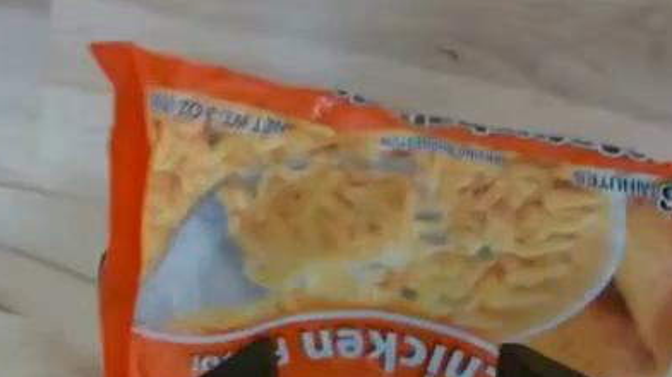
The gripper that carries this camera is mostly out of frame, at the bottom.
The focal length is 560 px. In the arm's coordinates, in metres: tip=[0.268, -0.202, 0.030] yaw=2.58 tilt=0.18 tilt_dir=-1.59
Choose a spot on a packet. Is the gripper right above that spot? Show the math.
Packet: pixel (400, 239)
Spot straight below the gripper: (392, 344)
Gap right in the image ≈ 0.001 m
Gap up in the image ≈ 0.023 m
Image right, in the arm's axes = (cos(yaw), sin(yaw)) = (cos(2.58), sin(2.58)) = (-0.846, 0.533)
Image up, in the arm's axes = (-sin(yaw), cos(yaw)) = (-0.533, -0.846)
Move = gap right * image right + gap up * image up = 0.001 * (-0.846, 0.533) + 0.023 * (-0.533, -0.846) = (-0.013, -0.019) m
Target = tip + move = (0.268, -0.202) + (-0.013, -0.019) = (0.255, -0.221) m
Length of the move = sqrt((-0.013)^2 + (-0.019)^2) = 0.023 m
Lined up (within 0.02 m)? 0.023 >= 0.02, so no
